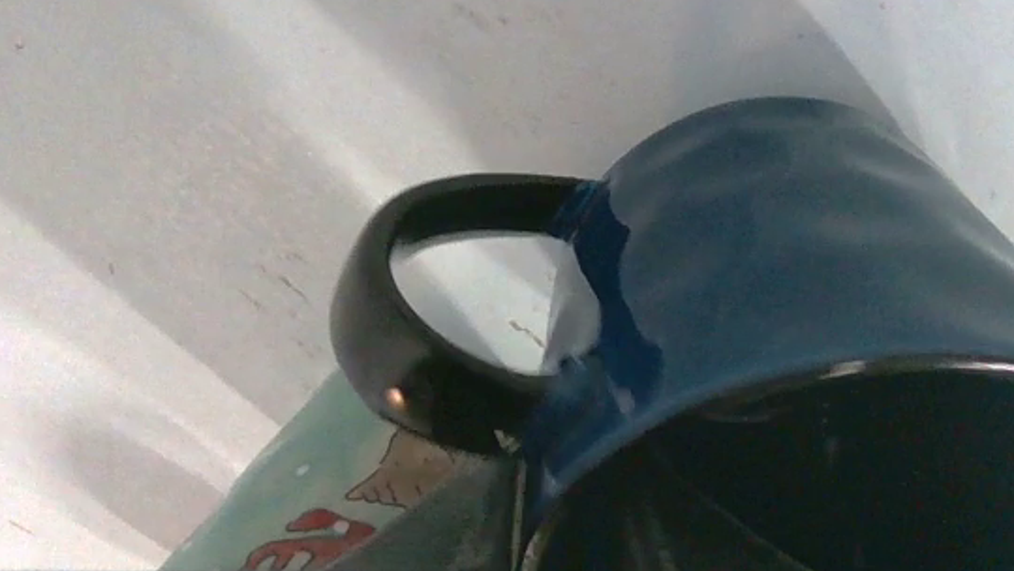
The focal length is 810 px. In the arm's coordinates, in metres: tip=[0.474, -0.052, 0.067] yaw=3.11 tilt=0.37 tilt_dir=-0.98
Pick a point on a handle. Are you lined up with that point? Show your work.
Handle: pixel (430, 387)
Where the gripper would land: (616, 279)
Offset right in the image ≈ -0.013 m
Offset up in the image ≈ 0.028 m (measured parallel to the ground, though from here the point appears below the landing spot)
Image right, in the arm's axes = (cos(yaw), sin(yaw)) = (cos(3.11), sin(3.11)) = (-1.000, 0.032)
Image up, in the arm's axes = (-sin(yaw), cos(yaw)) = (-0.032, -1.000)
Move = offset right * image right + offset up * image up = -0.013 * (-1.000, 0.032) + 0.028 * (-0.032, -1.000) = (0.012, -0.028) m
New position = tip + move = (0.474, -0.052) + (0.012, -0.028) = (0.486, -0.080) m
Length of the move = sqrt(0.012^2 + (-0.028)^2) = 0.030 m
Lined up (within 0.02 m)? 0.030 >= 0.02, so no
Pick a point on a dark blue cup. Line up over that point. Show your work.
Dark blue cup: pixel (823, 359)
Where the gripper would land: (616, 279)
Offset right in the image ≈ 0.038 m
Offset up in the image ≈ 0.046 m (measured parallel to the ground, though from here the point appears below the landing spot)
Image right, in the arm's axes = (cos(yaw), sin(yaw)) = (cos(3.11), sin(3.11)) = (-1.000, 0.032)
Image up, in the arm's axes = (-sin(yaw), cos(yaw)) = (-0.032, -1.000)
Move = offset right * image right + offset up * image up = 0.038 * (-1.000, 0.032) + 0.046 * (-0.032, -1.000) = (-0.039, -0.045) m
New position = tip + move = (0.474, -0.052) + (-0.039, -0.045) = (0.435, -0.097) m
Length of the move = sqrt((-0.039)^2 + (-0.045)^2) = 0.060 m
Lined up already (within 0.02 m)? 0.060 >= 0.02, so no
